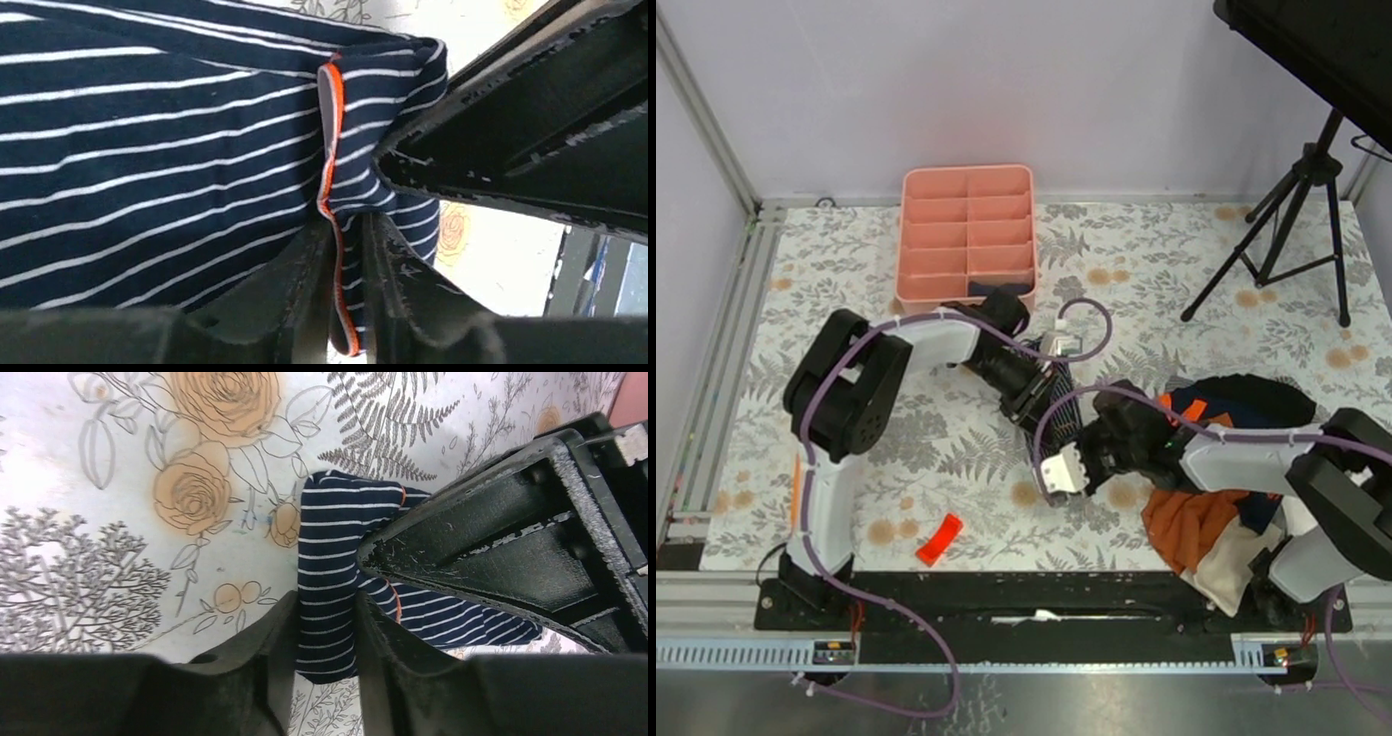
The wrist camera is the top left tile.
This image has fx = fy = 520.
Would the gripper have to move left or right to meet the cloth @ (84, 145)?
left
